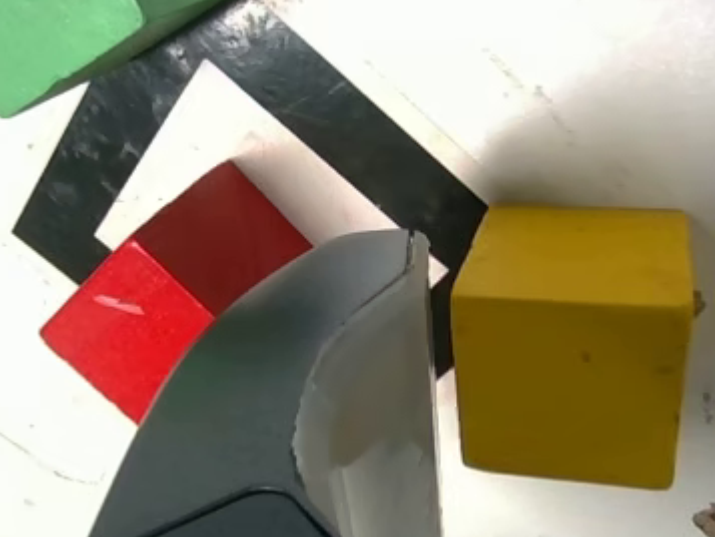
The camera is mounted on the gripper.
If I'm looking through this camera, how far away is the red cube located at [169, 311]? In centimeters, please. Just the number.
15.5
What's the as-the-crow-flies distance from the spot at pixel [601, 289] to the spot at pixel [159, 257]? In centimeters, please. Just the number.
8.2
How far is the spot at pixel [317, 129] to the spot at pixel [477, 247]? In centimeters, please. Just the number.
4.7
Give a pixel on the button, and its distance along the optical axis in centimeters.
Not in the image
